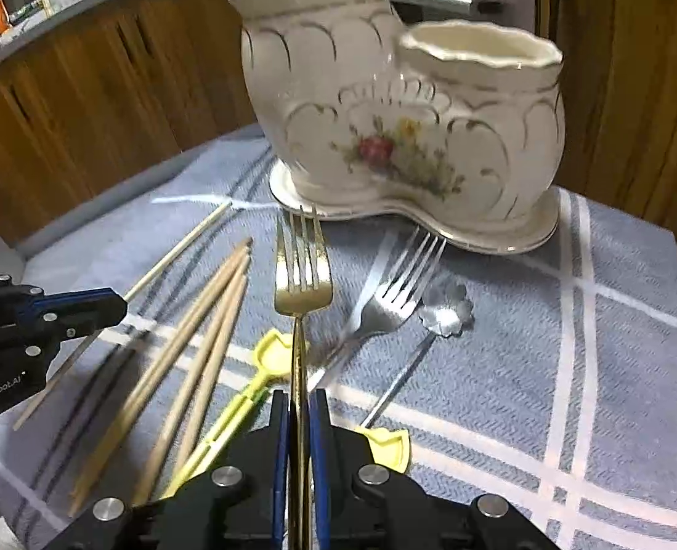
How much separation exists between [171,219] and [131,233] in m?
0.037

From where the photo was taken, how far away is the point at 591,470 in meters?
0.124

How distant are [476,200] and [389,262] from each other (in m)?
0.066

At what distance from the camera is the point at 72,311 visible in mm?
153

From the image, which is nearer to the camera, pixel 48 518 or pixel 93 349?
pixel 48 518

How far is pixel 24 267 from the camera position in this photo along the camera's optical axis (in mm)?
1117

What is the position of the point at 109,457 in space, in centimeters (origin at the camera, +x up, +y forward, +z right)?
(-9.2, 15.1, -11.5)

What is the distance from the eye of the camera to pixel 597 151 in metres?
0.313

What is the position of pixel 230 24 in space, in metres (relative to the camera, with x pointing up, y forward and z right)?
(0.842, 1.023, -0.325)

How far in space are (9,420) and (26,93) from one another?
120.5 centimetres

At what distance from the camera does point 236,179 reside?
292 mm

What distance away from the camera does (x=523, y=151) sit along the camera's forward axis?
14.7 cm

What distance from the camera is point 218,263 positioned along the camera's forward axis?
23.4 cm

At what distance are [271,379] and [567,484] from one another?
148 millimetres

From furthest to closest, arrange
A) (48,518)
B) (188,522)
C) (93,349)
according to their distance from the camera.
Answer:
1. (93,349)
2. (48,518)
3. (188,522)

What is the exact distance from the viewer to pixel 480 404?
156 mm

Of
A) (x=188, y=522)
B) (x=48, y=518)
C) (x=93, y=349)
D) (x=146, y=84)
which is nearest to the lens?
(x=188, y=522)

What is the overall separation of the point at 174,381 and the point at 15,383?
91 millimetres

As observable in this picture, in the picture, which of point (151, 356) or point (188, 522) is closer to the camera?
point (188, 522)

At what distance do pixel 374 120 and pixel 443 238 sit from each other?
0.071 metres

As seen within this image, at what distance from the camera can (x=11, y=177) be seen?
926mm

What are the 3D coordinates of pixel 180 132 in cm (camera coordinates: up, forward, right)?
(52.0, 119.6, -54.2)

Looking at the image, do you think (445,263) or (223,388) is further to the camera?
(445,263)
